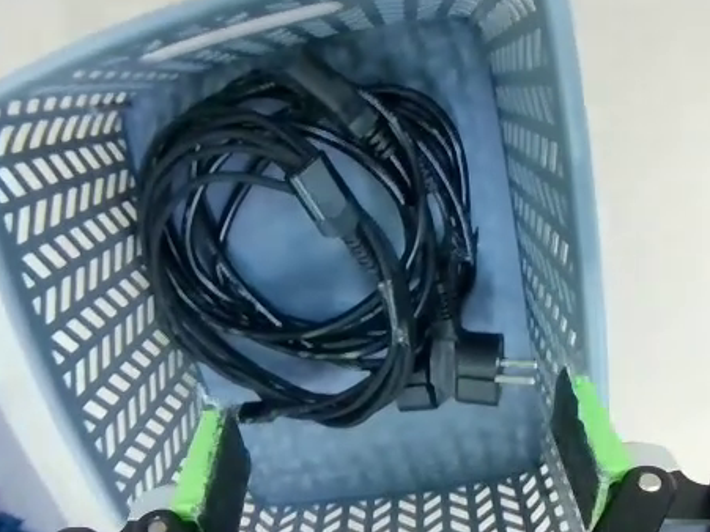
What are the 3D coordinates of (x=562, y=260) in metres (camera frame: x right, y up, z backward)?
(0.077, 0.002, -0.202)

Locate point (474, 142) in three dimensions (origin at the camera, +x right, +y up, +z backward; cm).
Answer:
(6.1, 6.4, -28.4)

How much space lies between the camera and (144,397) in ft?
0.93

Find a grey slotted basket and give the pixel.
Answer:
(542, 178)

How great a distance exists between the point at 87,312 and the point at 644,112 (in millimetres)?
299

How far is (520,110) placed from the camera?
22.1 centimetres

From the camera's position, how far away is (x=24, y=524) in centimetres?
178.2

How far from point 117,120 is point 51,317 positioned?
0.12 metres

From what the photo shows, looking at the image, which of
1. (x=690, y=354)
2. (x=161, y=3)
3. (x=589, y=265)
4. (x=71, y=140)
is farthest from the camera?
(x=690, y=354)

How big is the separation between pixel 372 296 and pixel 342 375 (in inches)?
2.44

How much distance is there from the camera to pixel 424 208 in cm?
25.8

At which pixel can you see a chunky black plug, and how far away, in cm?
(462,367), 26.7 cm

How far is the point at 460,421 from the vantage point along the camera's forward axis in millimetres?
339

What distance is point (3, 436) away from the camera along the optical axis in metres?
1.63

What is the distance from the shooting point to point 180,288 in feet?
1.00

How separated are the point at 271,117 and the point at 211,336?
0.13 meters

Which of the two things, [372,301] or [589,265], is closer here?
[589,265]

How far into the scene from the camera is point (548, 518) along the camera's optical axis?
0.30 metres

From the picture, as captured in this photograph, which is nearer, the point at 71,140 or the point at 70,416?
the point at 70,416
